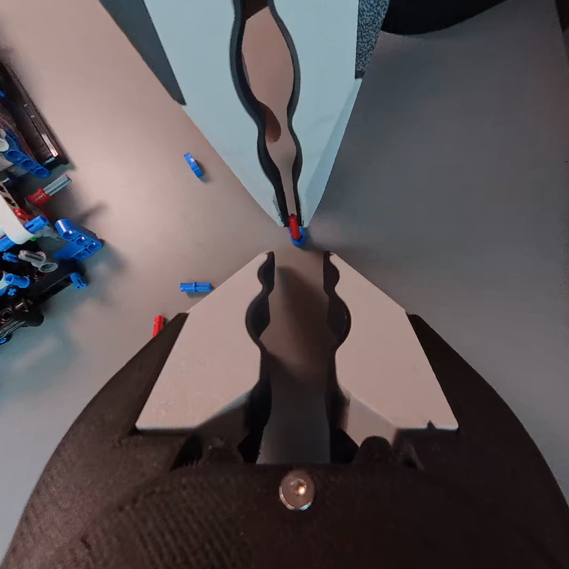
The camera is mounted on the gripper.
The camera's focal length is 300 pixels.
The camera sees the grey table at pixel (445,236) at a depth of 5.9 inches.
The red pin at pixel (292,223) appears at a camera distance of 5.6 inches.
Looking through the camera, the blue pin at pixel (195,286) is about 6.2 inches away.
